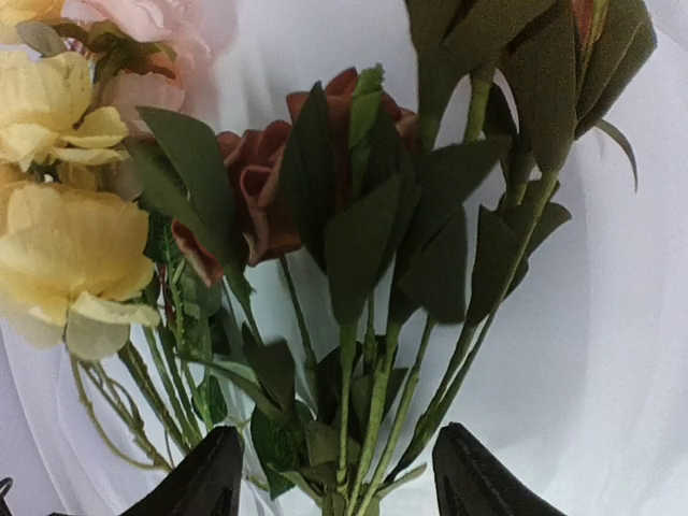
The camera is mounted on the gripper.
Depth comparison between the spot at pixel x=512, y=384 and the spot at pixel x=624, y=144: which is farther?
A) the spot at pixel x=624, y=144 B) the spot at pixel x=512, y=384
B

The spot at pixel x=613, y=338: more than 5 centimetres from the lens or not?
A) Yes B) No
A

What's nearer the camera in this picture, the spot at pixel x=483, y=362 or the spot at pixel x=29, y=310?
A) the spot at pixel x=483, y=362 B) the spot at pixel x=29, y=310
B

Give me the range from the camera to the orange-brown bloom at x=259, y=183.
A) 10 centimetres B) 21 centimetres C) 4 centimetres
A

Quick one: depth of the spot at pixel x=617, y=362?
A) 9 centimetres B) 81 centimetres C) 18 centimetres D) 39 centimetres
A

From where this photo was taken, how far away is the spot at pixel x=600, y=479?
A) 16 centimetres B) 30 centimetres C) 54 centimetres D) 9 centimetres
D

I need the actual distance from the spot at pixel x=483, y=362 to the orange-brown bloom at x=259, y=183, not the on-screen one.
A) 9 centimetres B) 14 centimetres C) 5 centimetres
A

